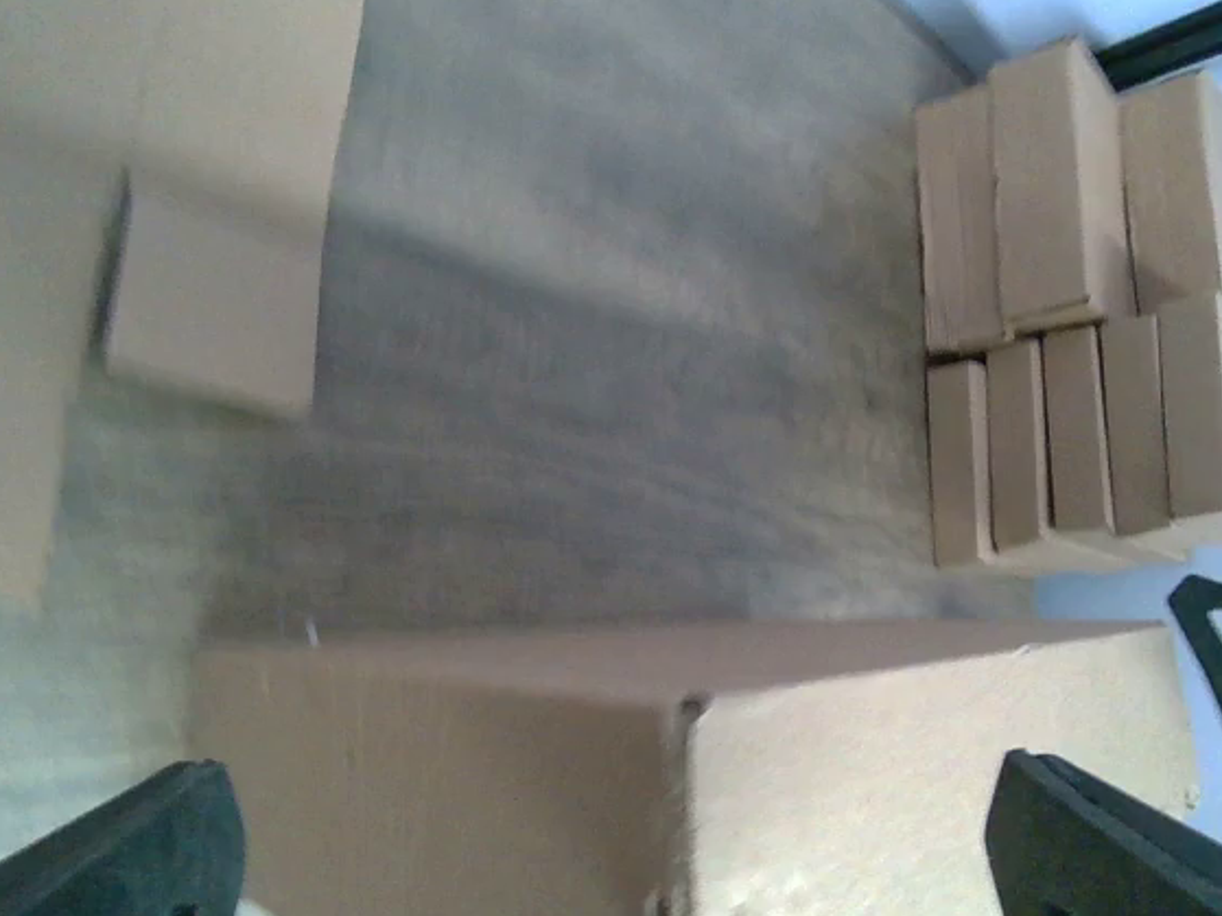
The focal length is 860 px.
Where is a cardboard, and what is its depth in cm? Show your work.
Position in the image: (958, 278)
Edge pixels: (921, 223), (993, 218)
Span in pixels = sqrt((993 - 921)^2 + (223 - 218)^2) = 72 px
Actual span: about 4.7 cm
Distance from the camera = focal length * actual span / span in pixels = 860 * 4.7 / 72 = 56.1 cm
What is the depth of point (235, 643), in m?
0.251
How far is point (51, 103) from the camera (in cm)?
22.7
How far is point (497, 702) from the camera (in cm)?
14.2
